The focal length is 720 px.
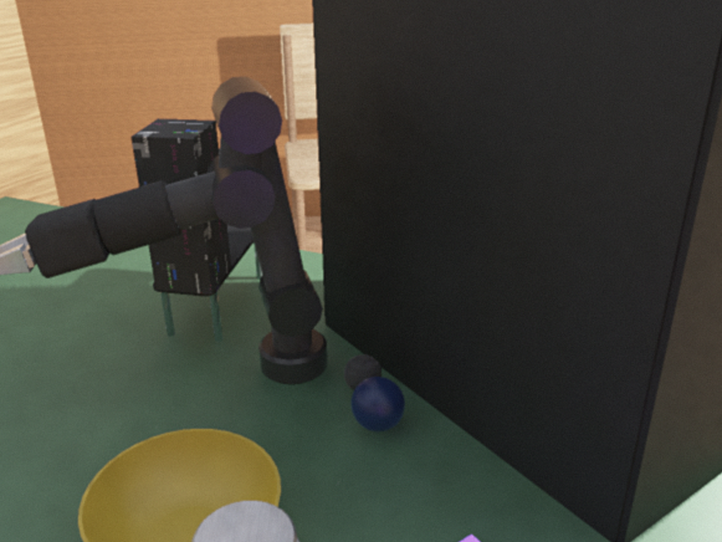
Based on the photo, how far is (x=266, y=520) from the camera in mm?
495

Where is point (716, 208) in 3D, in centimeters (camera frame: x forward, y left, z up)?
(50.2, -24.1, 4.3)

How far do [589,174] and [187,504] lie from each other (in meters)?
0.459

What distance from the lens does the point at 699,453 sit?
0.657m

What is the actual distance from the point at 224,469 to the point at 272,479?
0.067 metres

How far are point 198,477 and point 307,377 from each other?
0.191 m

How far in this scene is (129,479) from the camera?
664 mm

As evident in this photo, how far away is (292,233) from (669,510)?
448mm

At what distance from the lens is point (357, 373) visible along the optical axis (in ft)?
2.632

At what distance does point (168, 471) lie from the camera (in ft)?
2.245

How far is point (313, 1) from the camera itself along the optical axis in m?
0.764

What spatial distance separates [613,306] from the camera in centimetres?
56.1

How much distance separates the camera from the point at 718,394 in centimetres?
63.2

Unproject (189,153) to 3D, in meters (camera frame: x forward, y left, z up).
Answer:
(0.780, 0.187, 0.128)

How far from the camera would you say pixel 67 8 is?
8.447ft

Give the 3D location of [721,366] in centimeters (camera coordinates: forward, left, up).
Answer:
(61.2, -29.8, -7.9)
